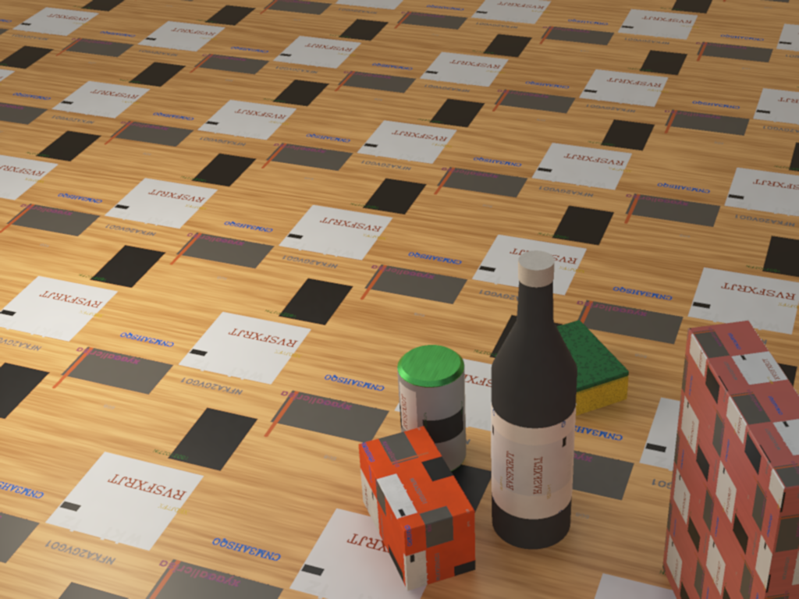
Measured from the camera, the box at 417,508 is 112.0 cm away.
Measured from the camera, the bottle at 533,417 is 108.4 cm away.
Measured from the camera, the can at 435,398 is 120.5 cm away.
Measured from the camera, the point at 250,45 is 219.0 cm away.
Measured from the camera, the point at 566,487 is 115.0 cm away.
